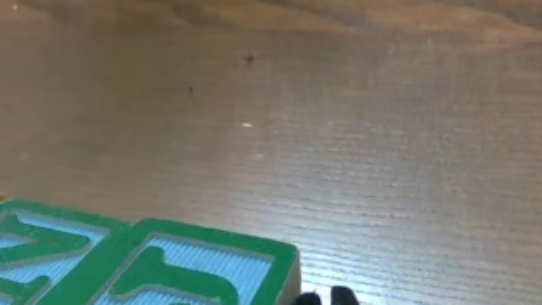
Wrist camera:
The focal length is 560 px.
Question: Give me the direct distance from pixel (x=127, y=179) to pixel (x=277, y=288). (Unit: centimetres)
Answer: From pixel (x=127, y=179) to pixel (x=277, y=288) it is 26.0 cm.

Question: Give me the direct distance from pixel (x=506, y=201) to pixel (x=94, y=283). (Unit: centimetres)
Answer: From pixel (x=506, y=201) to pixel (x=94, y=283) it is 22.8 cm.

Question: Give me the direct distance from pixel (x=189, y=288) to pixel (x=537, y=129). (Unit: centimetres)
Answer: From pixel (x=189, y=288) to pixel (x=537, y=129) it is 22.7 cm.

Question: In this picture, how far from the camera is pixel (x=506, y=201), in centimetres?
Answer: The range from the camera to pixel (x=506, y=201) is 26.5 cm.

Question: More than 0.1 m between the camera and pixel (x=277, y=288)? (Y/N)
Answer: N.

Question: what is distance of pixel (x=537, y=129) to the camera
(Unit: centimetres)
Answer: In this image, the depth of pixel (x=537, y=129) is roughly 25.9 cm.

